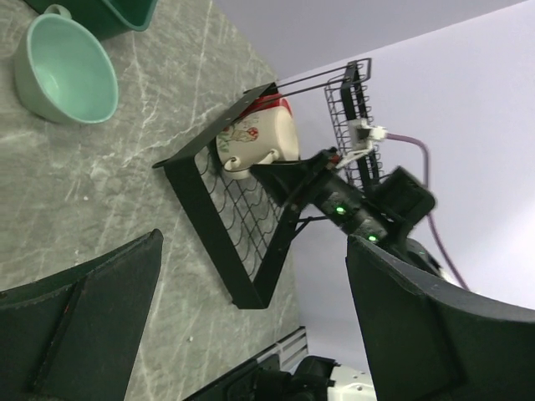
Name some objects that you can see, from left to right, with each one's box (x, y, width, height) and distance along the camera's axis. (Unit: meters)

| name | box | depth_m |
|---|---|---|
| light green mug | [14, 5, 105, 119] | 0.326 |
| black wire rack | [153, 59, 226, 250] | 0.611 |
| white floral mug | [217, 106, 82, 74] | 0.509 |

